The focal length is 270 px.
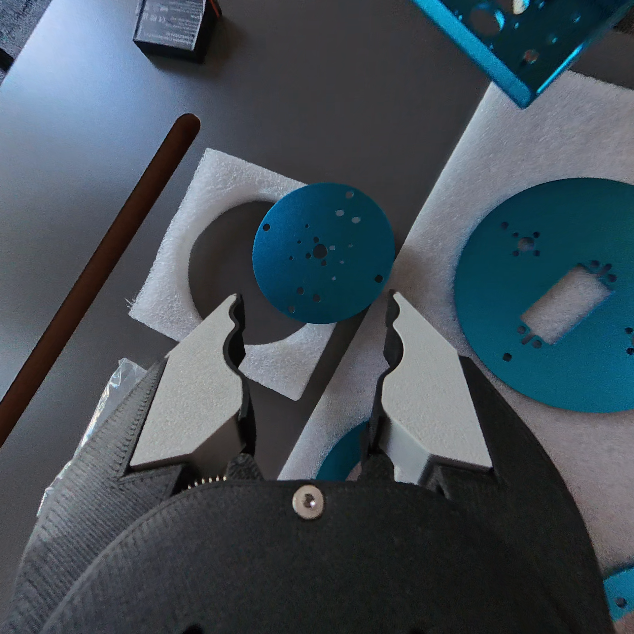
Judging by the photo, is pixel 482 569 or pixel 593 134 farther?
pixel 593 134

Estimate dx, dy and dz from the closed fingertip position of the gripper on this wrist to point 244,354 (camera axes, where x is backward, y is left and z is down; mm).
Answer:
(42, 30, 30)

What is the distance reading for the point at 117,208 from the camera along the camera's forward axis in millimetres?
188

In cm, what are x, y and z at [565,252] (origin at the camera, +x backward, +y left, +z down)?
(-13.9, -13.0, -3.4)

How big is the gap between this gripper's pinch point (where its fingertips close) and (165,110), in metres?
0.173

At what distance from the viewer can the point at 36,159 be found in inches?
7.91

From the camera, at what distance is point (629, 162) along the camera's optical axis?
139mm

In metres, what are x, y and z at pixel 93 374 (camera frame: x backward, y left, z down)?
(-0.179, 0.150, 0.039)

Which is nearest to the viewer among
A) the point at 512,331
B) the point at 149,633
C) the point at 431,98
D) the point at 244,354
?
the point at 149,633

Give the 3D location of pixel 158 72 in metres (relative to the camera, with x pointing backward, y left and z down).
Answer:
(-0.191, 0.114, -0.176)

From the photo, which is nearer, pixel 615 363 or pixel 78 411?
pixel 615 363

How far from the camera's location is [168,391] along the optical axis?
0.077 m

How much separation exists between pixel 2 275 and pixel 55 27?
0.198m

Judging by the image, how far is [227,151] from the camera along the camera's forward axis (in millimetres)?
179

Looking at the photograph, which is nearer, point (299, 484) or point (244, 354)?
point (299, 484)

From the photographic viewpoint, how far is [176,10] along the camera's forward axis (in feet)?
0.586

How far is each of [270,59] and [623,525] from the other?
329 mm

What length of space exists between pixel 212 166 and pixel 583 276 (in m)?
0.215

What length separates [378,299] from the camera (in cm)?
15.4

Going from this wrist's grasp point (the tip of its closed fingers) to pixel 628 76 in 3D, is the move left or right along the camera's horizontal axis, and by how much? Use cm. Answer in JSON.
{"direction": "right", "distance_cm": 17.0}

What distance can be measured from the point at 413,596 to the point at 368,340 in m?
0.116

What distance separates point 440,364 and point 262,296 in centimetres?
11.3

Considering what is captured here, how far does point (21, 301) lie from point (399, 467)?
26.9 cm

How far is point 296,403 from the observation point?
0.157m

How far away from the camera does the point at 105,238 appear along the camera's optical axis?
7.35 inches

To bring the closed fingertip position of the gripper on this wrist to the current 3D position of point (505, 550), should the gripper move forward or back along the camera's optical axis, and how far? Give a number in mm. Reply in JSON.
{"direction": "back", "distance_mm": 108}

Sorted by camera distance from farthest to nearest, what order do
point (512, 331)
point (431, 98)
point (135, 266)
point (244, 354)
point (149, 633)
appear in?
point (135, 266), point (431, 98), point (512, 331), point (244, 354), point (149, 633)
